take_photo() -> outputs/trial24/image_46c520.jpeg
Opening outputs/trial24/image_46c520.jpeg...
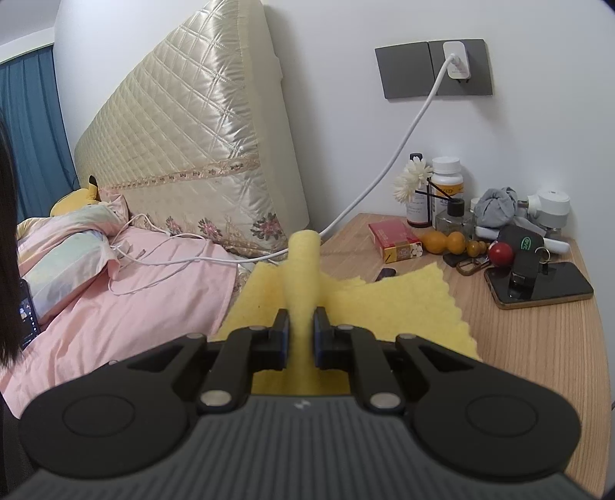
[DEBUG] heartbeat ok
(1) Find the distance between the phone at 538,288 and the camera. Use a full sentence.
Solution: Along the camera's viewing axis, the phone at 538,288 is 0.226 metres out.
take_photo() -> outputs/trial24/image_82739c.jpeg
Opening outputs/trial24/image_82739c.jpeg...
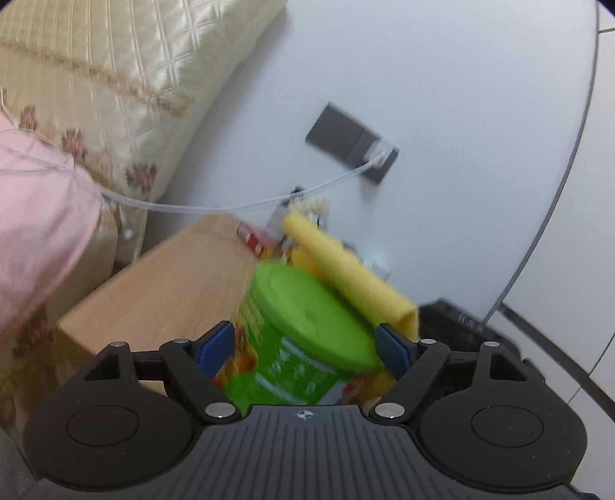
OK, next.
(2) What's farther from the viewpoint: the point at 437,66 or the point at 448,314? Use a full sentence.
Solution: Between the point at 437,66 and the point at 448,314, the one lying at greater depth is the point at 437,66.
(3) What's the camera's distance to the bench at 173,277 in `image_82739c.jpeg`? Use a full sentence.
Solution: The estimated depth of the bench at 173,277 in `image_82739c.jpeg` from the camera is 0.242 metres.
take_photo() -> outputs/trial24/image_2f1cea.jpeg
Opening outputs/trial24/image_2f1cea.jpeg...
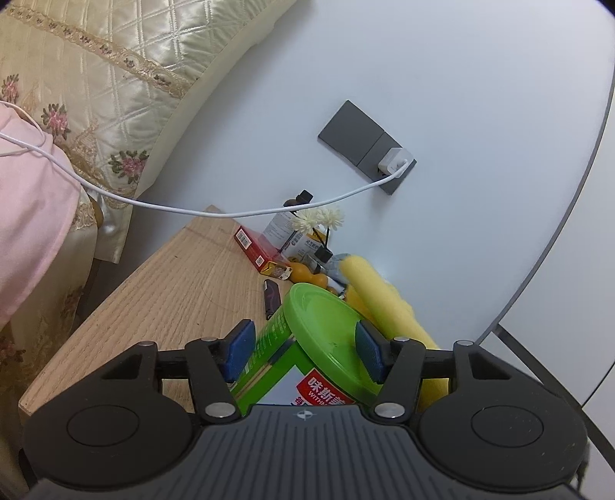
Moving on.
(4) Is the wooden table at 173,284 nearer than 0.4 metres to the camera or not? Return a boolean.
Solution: True
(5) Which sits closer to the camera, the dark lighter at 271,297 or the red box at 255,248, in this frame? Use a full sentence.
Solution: Between the dark lighter at 271,297 and the red box at 255,248, the one that comes first in depth is the dark lighter.
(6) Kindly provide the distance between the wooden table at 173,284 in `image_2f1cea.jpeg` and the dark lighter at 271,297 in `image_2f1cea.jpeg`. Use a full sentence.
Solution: Measured point to point, the wooden table at 173,284 in `image_2f1cea.jpeg` and the dark lighter at 271,297 in `image_2f1cea.jpeg` are 0.113 metres apart.
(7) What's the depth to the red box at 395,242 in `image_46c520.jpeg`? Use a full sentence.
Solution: The red box at 395,242 in `image_46c520.jpeg` has a depth from the camera of 0.355 metres.
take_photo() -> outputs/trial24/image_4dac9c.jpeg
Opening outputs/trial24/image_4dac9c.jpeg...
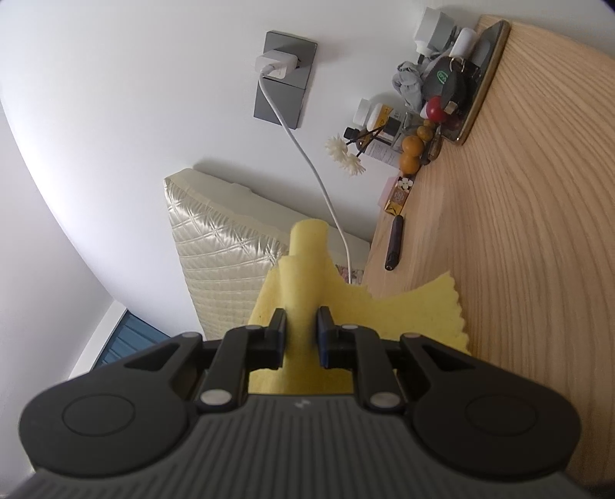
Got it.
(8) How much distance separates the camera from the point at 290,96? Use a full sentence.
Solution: The camera's distance to the point at 290,96 comes out to 0.430 metres.
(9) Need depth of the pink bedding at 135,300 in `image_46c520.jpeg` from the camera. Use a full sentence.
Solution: The z-distance from the camera to the pink bedding at 135,300 in `image_46c520.jpeg` is 0.419 metres.
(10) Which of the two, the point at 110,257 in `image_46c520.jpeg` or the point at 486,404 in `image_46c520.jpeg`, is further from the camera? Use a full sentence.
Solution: For the point at 110,257 in `image_46c520.jpeg` versus the point at 486,404 in `image_46c520.jpeg`, the deeper object is the point at 110,257 in `image_46c520.jpeg`.
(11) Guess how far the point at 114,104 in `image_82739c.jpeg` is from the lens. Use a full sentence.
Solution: From the look of it, the point at 114,104 in `image_82739c.jpeg` is 0.328 metres from the camera.
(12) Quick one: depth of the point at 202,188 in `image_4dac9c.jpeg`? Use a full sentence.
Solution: The range from the camera to the point at 202,188 in `image_4dac9c.jpeg` is 0.607 metres.
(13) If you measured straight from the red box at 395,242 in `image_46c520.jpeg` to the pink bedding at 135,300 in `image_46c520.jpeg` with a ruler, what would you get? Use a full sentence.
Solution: The estimated distance from the pink bedding at 135,300 in `image_46c520.jpeg` to the red box at 395,242 in `image_46c520.jpeg` is 0.415 metres.
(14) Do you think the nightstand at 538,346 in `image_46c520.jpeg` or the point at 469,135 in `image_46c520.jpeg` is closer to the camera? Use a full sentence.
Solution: Between the nightstand at 538,346 in `image_46c520.jpeg` and the point at 469,135 in `image_46c520.jpeg`, the one more in the foreground is the nightstand at 538,346 in `image_46c520.jpeg`.
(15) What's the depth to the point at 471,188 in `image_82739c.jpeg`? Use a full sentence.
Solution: The distance between the lens and the point at 471,188 in `image_82739c.jpeg` is 0.545 metres.
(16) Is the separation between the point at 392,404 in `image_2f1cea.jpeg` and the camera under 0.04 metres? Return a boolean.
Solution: False
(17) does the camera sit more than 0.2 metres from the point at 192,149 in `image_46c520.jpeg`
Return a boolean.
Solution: True
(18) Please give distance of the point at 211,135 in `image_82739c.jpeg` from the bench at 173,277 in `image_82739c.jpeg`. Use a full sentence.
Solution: The distance of the point at 211,135 in `image_82739c.jpeg` from the bench at 173,277 in `image_82739c.jpeg` is about 0.358 metres.
